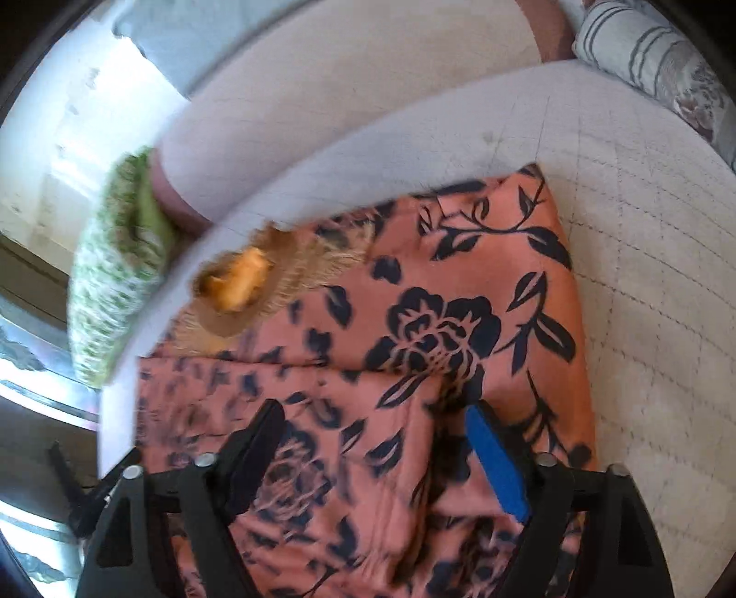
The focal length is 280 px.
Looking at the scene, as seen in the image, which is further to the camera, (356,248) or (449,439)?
(356,248)

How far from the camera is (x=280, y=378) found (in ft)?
0.60

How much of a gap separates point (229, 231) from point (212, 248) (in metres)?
0.04

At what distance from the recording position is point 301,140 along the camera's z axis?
343mm

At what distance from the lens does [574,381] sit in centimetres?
9.5

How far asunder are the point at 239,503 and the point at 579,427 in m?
0.12

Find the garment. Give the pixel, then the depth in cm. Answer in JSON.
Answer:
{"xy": [460, 299], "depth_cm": 14.2}

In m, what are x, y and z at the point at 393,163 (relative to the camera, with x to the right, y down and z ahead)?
(0.022, -0.164, 0.259)

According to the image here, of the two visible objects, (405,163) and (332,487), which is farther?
(405,163)

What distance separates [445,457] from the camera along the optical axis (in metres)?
0.12

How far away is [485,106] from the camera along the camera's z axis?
0.772ft

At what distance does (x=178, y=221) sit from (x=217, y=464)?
560 mm

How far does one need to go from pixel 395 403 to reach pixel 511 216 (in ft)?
0.39

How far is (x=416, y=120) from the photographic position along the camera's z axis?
27.7cm

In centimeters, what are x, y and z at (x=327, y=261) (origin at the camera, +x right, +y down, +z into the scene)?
(-3.5, -4.7, 21.4)

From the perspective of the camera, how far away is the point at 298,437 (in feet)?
0.52

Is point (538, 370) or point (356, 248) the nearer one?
point (538, 370)

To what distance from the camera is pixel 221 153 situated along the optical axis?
1.150ft
